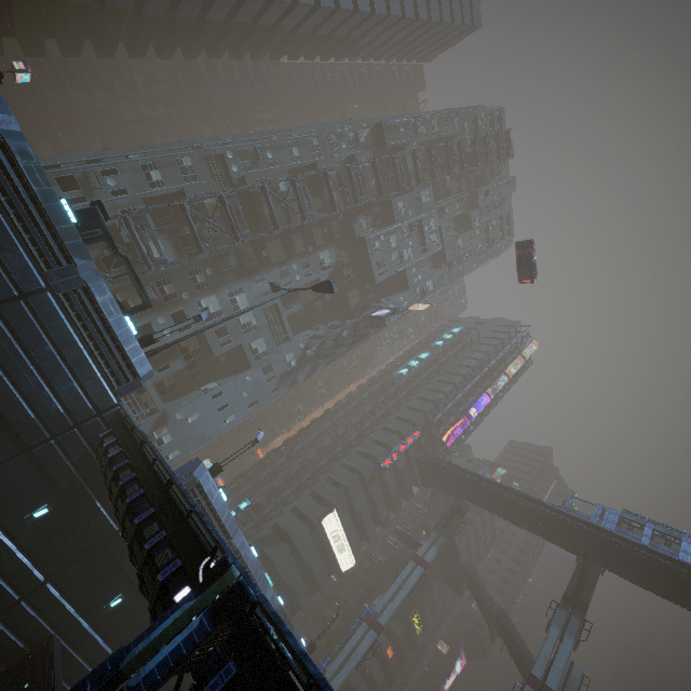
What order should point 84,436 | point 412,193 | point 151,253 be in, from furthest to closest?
1. point 412,193
2. point 151,253
3. point 84,436

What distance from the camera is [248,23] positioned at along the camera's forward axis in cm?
3838

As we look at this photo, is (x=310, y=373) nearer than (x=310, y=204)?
No

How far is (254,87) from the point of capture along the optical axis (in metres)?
63.1

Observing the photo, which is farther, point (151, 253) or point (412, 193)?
point (412, 193)

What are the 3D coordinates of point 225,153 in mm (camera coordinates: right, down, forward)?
(-11357, -18079, 32594)

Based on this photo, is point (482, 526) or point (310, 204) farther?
point (482, 526)

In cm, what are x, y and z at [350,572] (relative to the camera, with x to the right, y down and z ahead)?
(82, 3815, 5800)

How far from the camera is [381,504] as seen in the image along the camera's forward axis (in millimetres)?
50406

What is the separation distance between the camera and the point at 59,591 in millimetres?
16688

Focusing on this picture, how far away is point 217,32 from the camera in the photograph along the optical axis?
38.2 m

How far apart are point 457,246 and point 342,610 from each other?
60.4m

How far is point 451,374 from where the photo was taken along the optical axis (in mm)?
63812

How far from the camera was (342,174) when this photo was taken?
42094 millimetres

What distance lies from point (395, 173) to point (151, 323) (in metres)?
34.0

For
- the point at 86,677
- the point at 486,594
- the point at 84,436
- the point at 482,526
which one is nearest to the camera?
the point at 86,677

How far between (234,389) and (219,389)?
1.60 meters

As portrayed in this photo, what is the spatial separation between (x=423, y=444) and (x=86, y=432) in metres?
48.1

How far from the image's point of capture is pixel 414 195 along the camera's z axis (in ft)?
153

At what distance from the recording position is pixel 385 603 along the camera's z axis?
4094 centimetres

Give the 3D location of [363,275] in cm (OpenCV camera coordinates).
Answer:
(231, -902, 4475)

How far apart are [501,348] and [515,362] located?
822cm

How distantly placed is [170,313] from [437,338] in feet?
177
